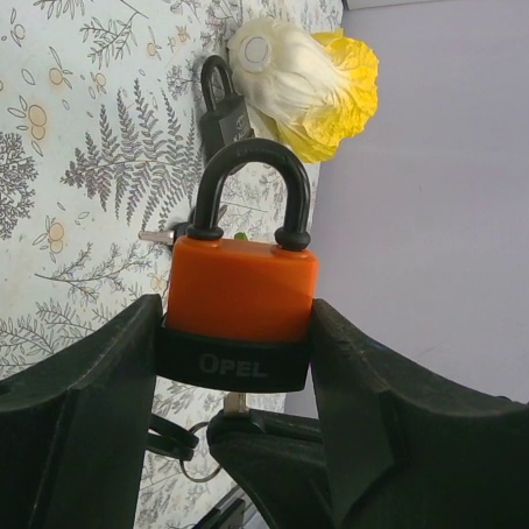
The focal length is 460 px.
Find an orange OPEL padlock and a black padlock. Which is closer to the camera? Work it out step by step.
Orange OPEL padlock: at (232, 336), depth ≈ 12.7 cm
Black padlock: at (225, 121), depth ≈ 35.8 cm
Comparison: 12.7 < 35.8
Closer to the camera: orange OPEL padlock
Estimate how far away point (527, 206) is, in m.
0.652
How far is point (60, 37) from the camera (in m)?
0.229
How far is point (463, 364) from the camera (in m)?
0.665
